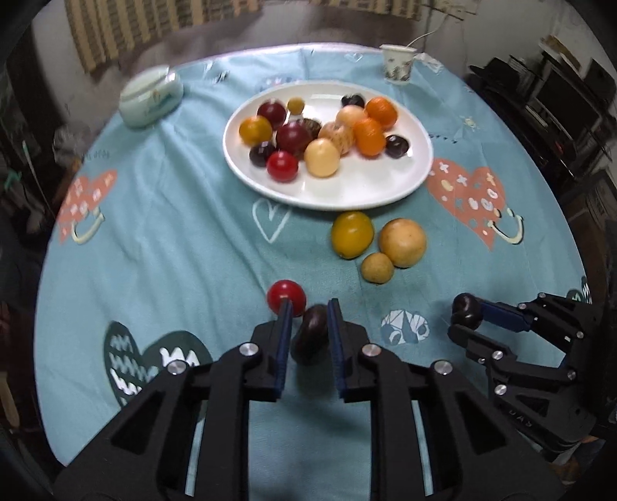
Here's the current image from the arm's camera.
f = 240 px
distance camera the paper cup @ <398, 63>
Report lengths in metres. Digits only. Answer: 0.335
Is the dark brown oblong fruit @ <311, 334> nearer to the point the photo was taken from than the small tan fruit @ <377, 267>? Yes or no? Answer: yes
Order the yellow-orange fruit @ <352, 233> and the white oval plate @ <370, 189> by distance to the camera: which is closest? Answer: yellow-orange fruit
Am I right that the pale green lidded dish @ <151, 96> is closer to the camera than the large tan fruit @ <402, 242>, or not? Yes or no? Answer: no
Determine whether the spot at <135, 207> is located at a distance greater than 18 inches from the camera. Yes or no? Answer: no
